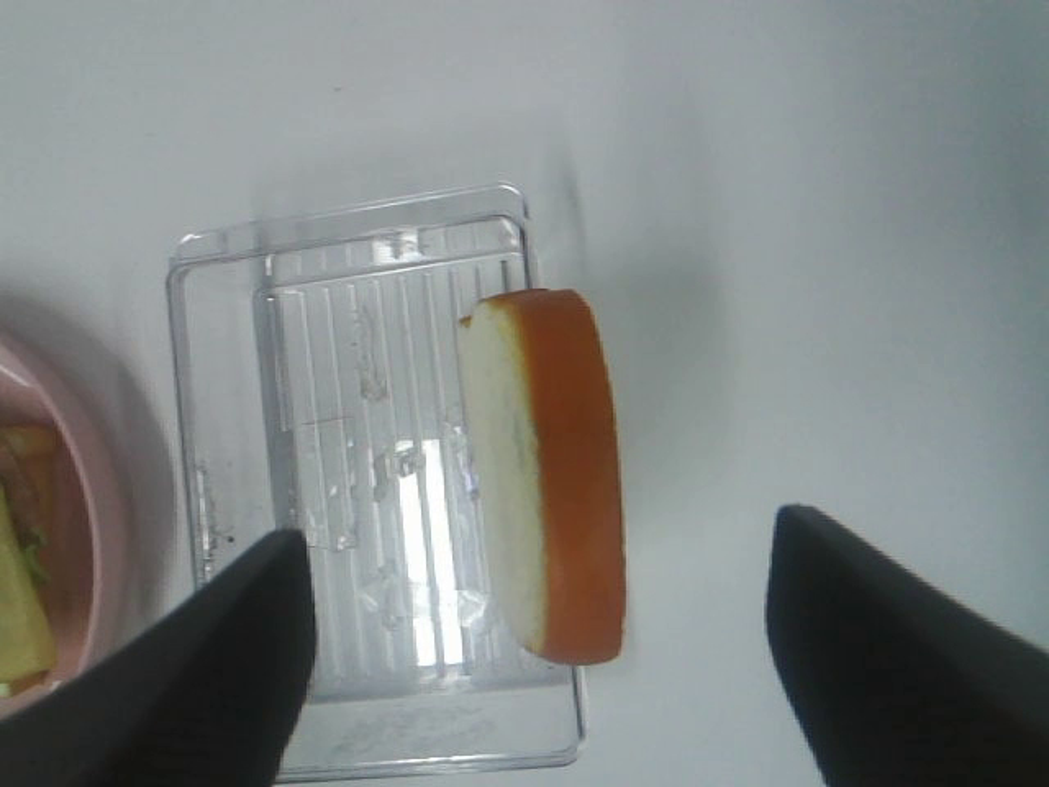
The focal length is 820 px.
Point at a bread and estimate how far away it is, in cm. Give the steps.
Pixel: (541, 418)
Edge pixels: (524, 290), (571, 663)
Span in pixels = sqrt((571 - 524)**2 + (663 - 290)**2) = 376 px
Real span ~ 9.3 cm
Depth = focal length * real span / span in pixels = 820 * 9.3 / 376 = 20.3 cm
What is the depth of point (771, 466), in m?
0.31
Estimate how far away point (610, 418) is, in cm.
19.1
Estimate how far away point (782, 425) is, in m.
0.31
